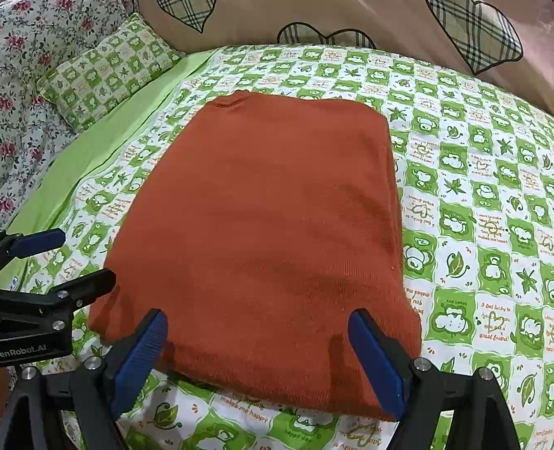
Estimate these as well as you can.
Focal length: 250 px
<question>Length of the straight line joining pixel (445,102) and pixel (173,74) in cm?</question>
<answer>Roughly 55.6 cm.</answer>
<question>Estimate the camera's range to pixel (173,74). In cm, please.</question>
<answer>Roughly 49.2 cm.</answer>
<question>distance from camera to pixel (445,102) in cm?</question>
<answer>Roughly 27.9 cm.</answer>
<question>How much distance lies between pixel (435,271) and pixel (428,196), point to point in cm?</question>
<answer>Roughly 8.2 cm.</answer>
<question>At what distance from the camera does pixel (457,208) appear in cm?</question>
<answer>Roughly 20.6 cm.</answer>
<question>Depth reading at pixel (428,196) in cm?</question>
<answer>Roughly 22.0 cm.</answer>
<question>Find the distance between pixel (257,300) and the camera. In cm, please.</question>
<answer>Roughly 14.6 cm.</answer>
